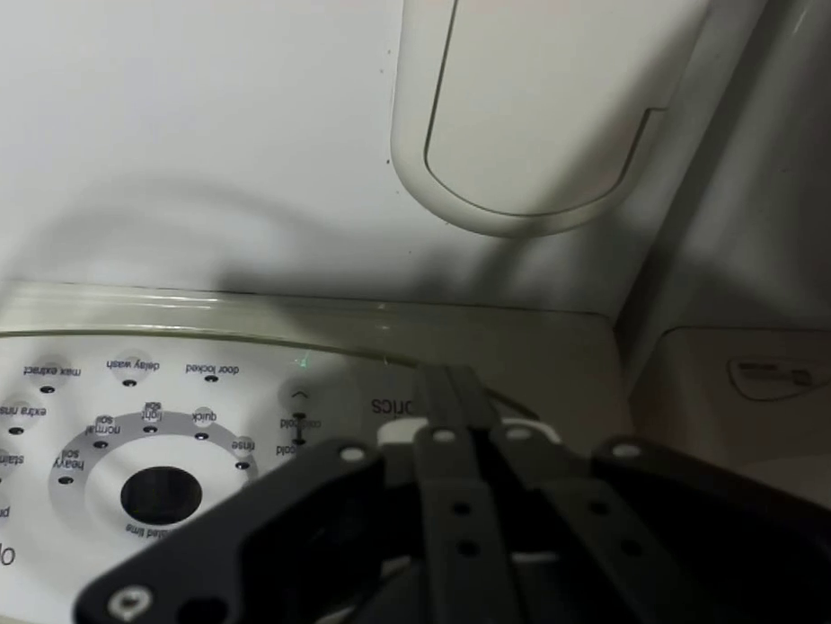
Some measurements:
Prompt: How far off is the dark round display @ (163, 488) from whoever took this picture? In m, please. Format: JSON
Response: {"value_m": 0.289}

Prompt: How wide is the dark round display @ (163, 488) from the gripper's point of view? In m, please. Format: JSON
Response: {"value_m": 0.035}

